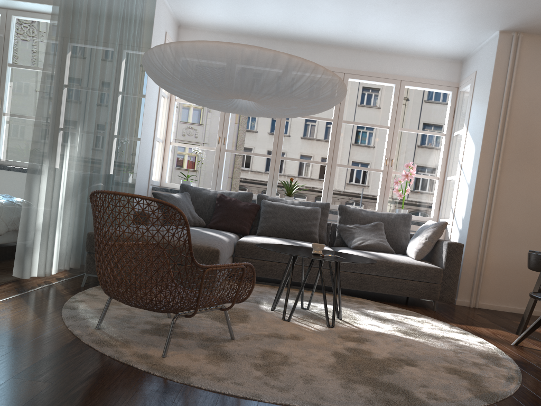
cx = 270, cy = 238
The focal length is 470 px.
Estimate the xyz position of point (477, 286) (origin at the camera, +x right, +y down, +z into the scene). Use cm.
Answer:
(214, 50, 483)

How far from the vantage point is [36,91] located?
279 centimetres

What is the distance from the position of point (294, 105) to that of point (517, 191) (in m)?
2.84

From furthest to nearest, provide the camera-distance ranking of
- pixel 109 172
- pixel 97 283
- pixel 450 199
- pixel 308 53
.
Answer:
pixel 450 199 → pixel 308 53 → pixel 109 172 → pixel 97 283

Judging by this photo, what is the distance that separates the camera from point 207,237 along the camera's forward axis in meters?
3.79

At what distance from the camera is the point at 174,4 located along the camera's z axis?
5.07m

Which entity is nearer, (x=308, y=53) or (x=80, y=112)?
(x=80, y=112)

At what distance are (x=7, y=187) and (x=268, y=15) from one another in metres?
3.52

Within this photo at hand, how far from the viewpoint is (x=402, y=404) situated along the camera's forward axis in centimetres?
191

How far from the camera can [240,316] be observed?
3025mm

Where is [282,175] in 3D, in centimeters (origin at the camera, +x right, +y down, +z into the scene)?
(155, -813, 6094)

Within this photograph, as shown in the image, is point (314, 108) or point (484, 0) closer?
point (314, 108)

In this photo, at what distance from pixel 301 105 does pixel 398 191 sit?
9.10ft

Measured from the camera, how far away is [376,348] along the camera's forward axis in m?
2.72

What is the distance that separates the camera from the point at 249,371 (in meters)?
2.06

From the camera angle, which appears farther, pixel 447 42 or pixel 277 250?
pixel 447 42

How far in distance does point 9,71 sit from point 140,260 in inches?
53.9

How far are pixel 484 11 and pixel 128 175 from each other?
369 centimetres

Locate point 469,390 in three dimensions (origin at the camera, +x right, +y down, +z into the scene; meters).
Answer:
(0.94, 0.71, 2.19)

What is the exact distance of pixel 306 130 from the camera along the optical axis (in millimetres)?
59927

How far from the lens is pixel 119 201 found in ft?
6.81

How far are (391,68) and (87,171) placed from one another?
3826 mm

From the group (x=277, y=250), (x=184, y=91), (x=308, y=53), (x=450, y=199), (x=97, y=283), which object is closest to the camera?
(x=277, y=250)
